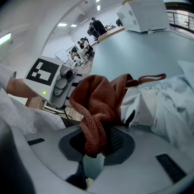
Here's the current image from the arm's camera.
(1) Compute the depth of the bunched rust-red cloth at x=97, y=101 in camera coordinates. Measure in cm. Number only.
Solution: 9.6
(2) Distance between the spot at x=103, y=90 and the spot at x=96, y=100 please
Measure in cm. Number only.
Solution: 2.1
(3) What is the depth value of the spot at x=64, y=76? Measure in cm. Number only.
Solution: 10.7
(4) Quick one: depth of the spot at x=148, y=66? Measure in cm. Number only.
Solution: 12.8
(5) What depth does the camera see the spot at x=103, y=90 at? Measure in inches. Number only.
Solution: 3.9
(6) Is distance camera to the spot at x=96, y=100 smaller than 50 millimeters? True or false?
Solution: false
